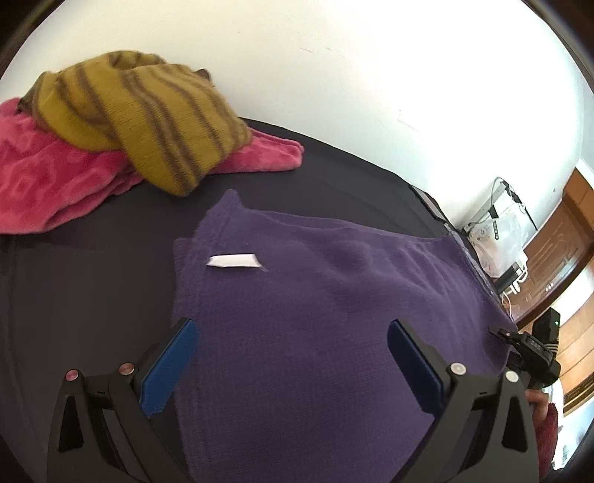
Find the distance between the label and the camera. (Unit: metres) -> Around 0.164m.
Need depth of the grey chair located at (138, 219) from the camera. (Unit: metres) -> The camera can't see the grey chair from here.
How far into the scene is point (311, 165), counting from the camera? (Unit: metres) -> It's 0.420m away.
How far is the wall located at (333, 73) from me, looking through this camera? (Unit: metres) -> Depth: 0.379m.
